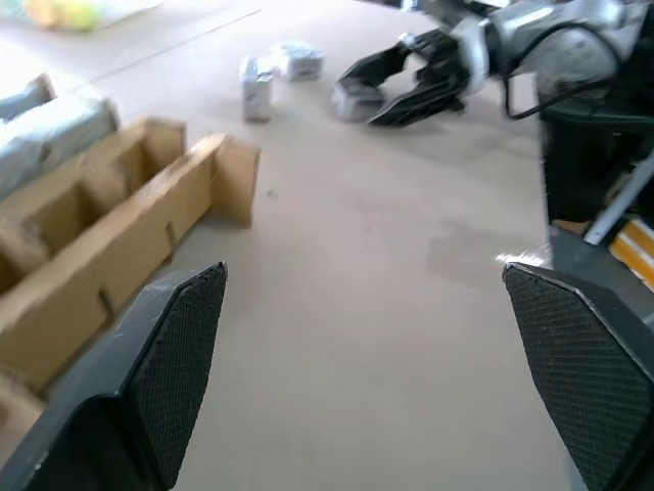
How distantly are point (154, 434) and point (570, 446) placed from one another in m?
0.074

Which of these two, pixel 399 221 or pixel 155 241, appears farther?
pixel 399 221

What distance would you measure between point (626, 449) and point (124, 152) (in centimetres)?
22.9

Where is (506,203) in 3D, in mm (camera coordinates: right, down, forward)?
(127, -32, 283)

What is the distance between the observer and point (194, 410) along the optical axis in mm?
80

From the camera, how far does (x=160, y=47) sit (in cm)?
42.0

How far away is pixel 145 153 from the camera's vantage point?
221 millimetres

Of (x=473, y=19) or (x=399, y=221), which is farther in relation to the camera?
(x=473, y=19)

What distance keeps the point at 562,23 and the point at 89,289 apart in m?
0.390

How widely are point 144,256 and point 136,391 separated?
0.478 ft

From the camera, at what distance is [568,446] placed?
7.6 centimetres

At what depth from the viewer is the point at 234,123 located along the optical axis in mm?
321

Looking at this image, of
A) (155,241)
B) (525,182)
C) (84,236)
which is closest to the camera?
(84,236)

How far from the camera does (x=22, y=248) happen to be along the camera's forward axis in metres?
0.153

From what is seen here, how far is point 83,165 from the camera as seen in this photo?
19.6 cm

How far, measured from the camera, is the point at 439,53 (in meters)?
0.346

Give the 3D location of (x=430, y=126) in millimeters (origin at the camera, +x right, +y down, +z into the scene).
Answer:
(92, -108, 356)

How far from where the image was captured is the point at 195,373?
0.081 metres

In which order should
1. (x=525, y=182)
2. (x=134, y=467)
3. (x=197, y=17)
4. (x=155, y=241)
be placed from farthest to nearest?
(x=197, y=17) → (x=525, y=182) → (x=155, y=241) → (x=134, y=467)

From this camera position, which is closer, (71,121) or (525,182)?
(71,121)

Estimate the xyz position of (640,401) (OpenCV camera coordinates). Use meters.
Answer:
(0.046, 0.023, 0.059)

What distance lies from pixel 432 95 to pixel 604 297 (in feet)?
1.015
